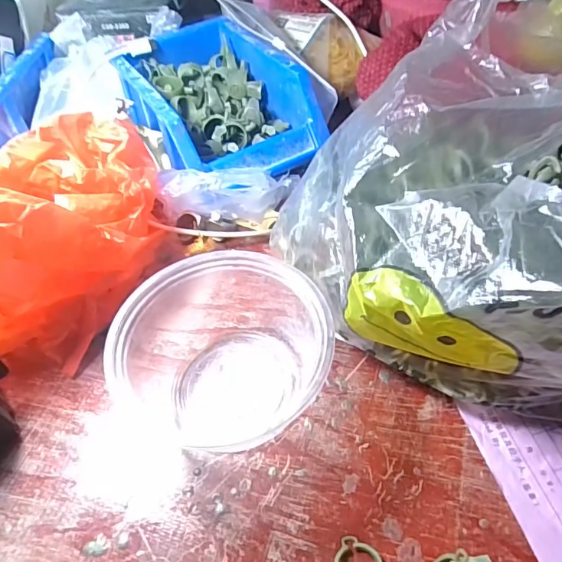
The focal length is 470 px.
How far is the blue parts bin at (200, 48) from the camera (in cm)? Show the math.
Opposite edges: (126, 97), (316, 97)
True size ≈ 16.5 cm
Size in the image = 316 - 126 = 190 px
Depth = focal length · true size / size in the image = 470 · 16.5 / 190 = 40.8 cm
